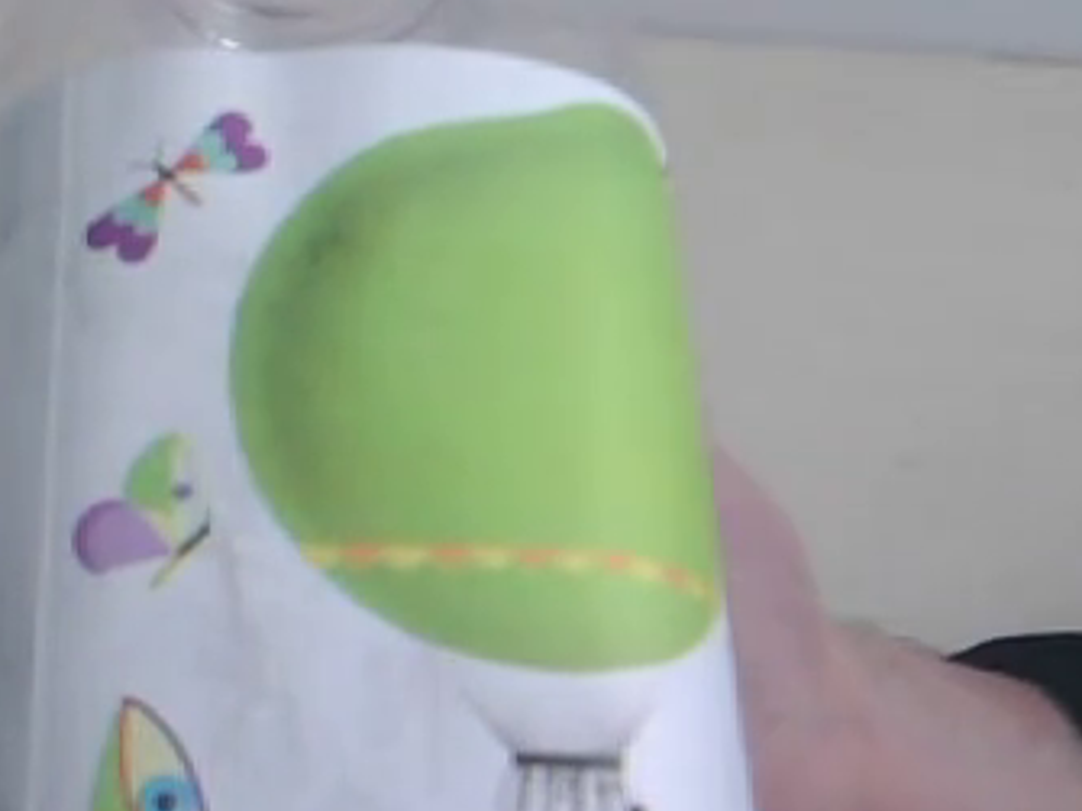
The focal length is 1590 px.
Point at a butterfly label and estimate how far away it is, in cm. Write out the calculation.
Location: (127, 231)
Opposite edges: (99, 250), (253, 126)
Apparent size = √((253 - 99)² + (250 - 126)²) = 198 px
Actual size ≈ 1.3 cm
Depth = focal length · actual size / apparent size = 1590 · 1.3 / 198 = 10.4 cm
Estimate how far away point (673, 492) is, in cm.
10.5
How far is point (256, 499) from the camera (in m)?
0.097
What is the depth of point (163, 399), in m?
0.101
